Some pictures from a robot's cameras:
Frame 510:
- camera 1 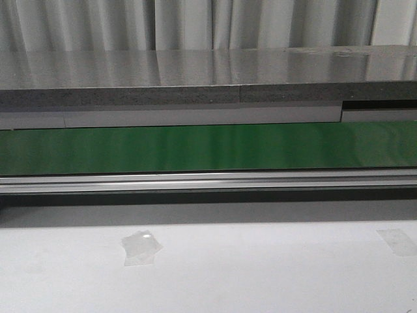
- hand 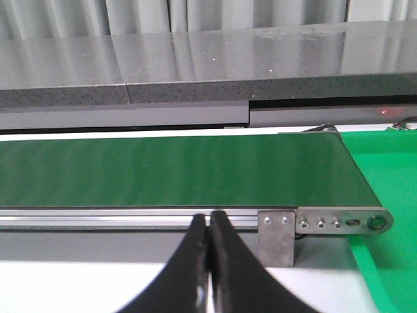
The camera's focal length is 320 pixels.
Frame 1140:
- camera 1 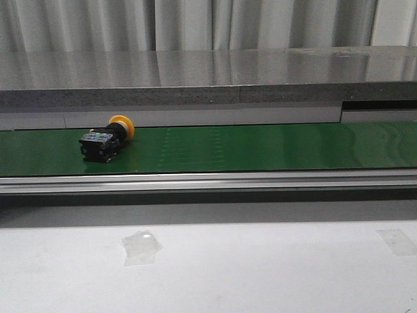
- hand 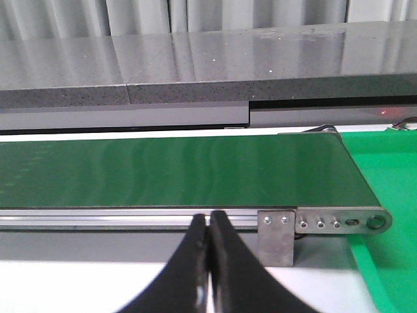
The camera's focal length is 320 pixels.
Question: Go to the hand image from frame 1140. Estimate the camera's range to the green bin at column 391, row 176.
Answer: 0.439 meters.

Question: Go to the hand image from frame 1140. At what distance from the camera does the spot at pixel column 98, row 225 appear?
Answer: 0.317 meters.

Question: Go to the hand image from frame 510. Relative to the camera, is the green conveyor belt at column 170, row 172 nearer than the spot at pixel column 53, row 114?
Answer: Yep.

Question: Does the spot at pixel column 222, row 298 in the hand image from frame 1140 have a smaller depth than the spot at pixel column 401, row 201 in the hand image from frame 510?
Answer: Yep.

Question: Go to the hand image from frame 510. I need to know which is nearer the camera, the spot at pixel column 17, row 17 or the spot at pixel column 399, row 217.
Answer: The spot at pixel column 399, row 217.

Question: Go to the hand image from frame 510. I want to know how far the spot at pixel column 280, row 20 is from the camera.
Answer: 1.135 meters.

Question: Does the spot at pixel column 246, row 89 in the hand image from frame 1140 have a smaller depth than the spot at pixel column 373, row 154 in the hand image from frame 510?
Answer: Nope.

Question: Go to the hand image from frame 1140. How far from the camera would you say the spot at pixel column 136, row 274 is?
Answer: 0.325 meters.

